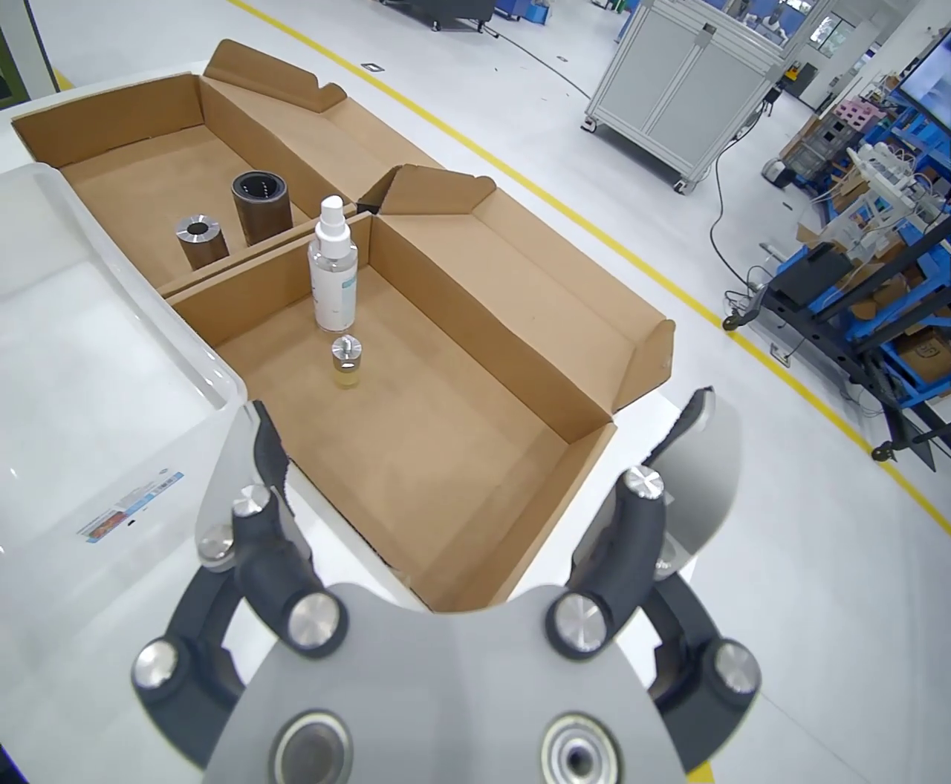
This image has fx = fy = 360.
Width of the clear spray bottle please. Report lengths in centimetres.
4
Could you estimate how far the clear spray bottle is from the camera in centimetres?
29
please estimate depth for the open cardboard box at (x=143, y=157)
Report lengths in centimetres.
41
